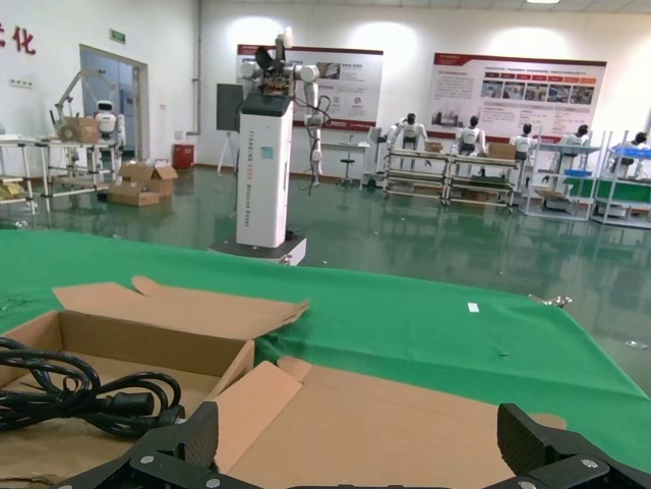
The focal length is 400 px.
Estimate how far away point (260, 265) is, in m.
0.814
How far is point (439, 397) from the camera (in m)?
0.438
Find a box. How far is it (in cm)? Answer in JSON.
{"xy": [498, 150], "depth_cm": 565.9}
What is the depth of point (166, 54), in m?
6.123
